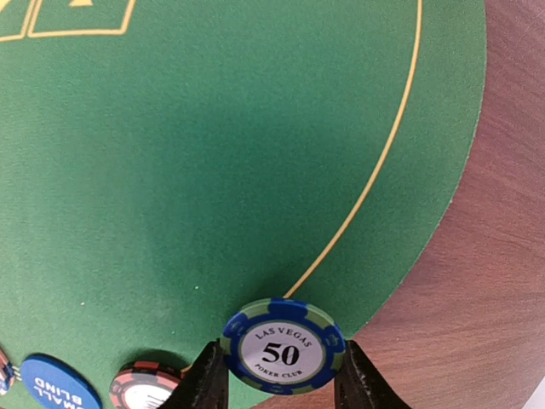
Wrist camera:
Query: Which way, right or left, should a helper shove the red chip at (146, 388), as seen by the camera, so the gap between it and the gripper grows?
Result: left
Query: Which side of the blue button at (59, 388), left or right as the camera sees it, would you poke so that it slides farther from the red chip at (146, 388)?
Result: right
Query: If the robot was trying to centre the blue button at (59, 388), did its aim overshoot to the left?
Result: no
